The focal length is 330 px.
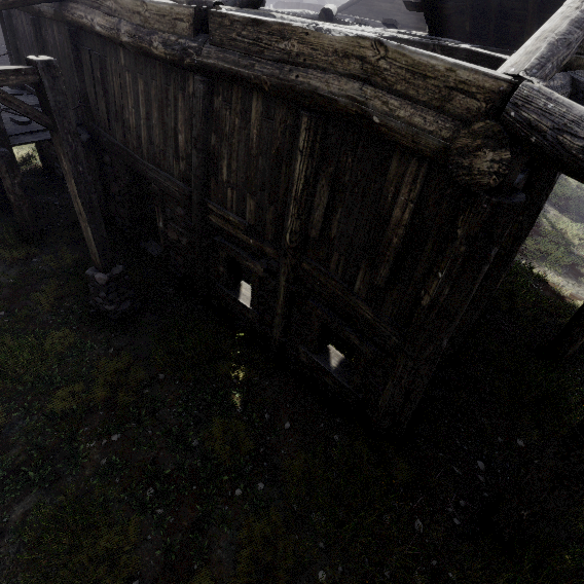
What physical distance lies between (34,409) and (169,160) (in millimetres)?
5229

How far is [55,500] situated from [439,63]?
7.15 metres

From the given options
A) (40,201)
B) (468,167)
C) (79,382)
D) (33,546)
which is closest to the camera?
(468,167)

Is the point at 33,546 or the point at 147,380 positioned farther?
the point at 147,380

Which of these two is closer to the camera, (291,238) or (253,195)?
(291,238)

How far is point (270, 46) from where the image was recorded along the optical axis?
13.8ft

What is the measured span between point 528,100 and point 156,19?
19.3ft

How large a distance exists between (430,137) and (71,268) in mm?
8264

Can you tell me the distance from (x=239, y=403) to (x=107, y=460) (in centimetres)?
218

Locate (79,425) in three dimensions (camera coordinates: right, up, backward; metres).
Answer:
(-3.55, -2.22, -5.50)

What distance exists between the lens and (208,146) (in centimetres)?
578

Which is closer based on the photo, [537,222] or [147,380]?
[147,380]

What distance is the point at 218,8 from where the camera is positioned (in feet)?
15.7

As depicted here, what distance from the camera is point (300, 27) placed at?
12.6ft

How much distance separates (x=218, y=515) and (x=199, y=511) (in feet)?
0.93

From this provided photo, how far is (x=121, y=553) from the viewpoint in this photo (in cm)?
430

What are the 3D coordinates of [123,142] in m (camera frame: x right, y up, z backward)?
(-4.05, 3.60, -7.79)

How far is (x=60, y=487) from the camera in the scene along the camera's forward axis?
4.77 m

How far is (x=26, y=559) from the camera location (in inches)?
161

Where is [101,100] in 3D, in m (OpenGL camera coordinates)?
(-4.53, 4.55, -7.66)

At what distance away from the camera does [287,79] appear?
4154 millimetres

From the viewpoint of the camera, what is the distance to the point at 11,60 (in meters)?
11.7

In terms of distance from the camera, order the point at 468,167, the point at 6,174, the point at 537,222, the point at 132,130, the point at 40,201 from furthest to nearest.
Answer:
1. the point at 537,222
2. the point at 40,201
3. the point at 6,174
4. the point at 132,130
5. the point at 468,167
